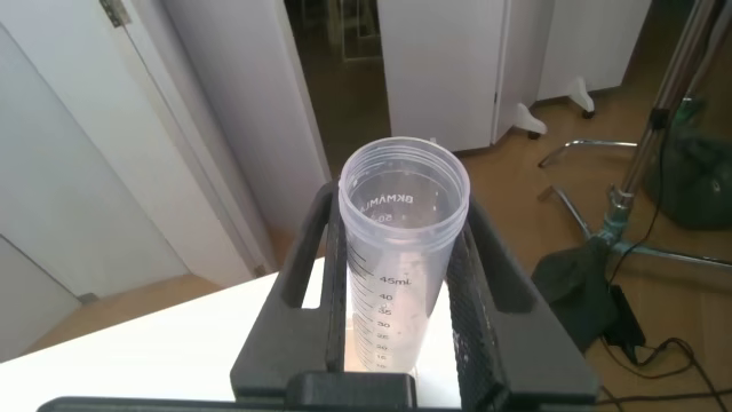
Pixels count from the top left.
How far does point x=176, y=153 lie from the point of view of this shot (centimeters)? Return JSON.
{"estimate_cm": 79.4}
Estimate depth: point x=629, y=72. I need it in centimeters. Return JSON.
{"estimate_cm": 178.8}
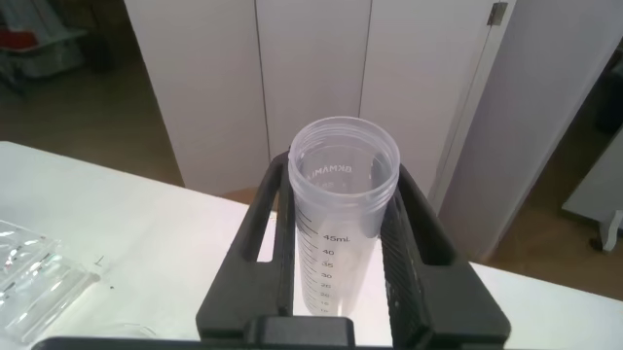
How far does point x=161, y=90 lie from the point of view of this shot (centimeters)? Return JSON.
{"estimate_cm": 114.0}
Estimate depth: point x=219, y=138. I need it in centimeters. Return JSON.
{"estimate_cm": 133.5}
